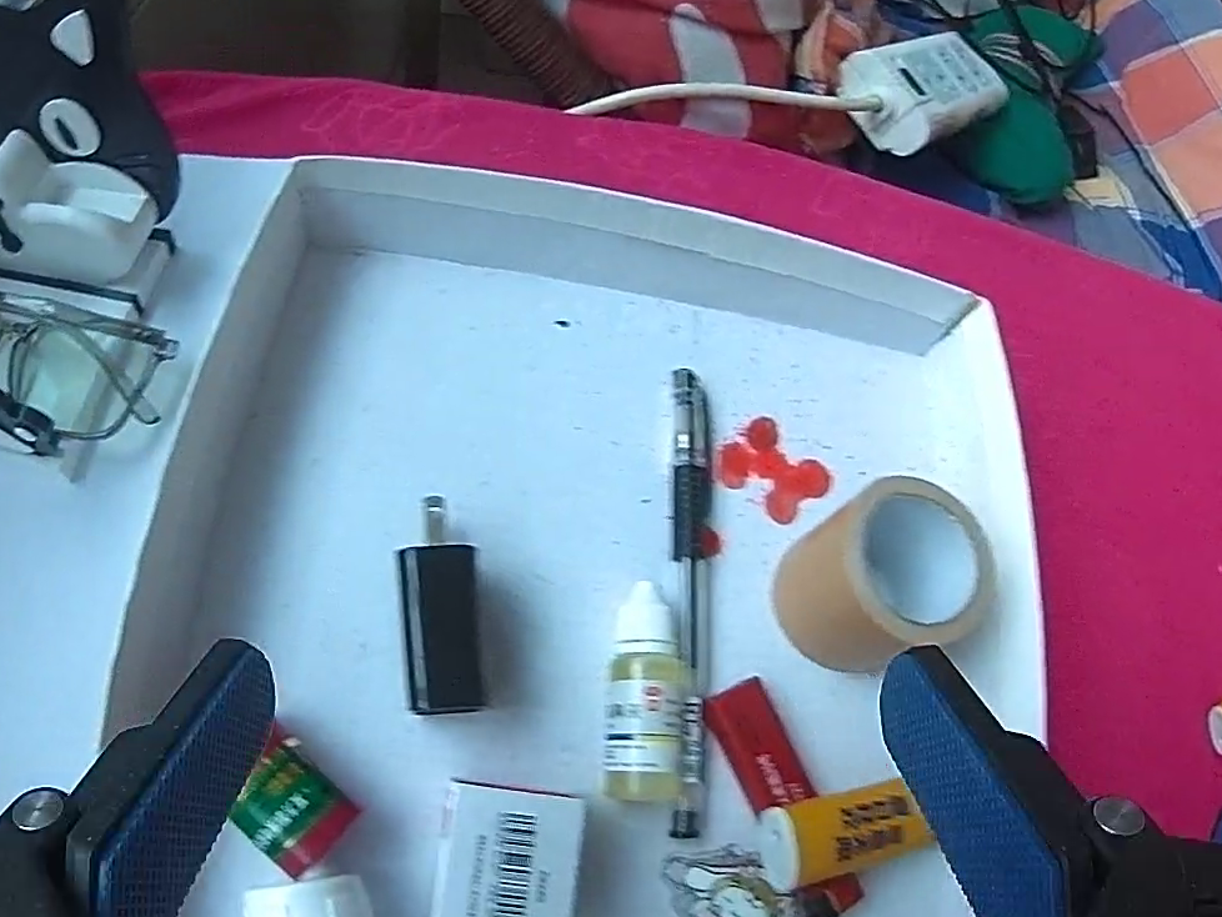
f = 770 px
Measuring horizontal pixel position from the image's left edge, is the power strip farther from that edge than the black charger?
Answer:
yes
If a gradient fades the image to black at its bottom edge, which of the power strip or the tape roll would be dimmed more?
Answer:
the tape roll
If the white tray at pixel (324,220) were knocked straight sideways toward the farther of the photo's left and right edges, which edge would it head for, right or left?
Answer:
right
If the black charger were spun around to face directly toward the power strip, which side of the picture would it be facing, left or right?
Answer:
right
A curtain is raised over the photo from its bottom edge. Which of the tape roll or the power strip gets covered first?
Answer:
the tape roll
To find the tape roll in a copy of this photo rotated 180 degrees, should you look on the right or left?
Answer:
left
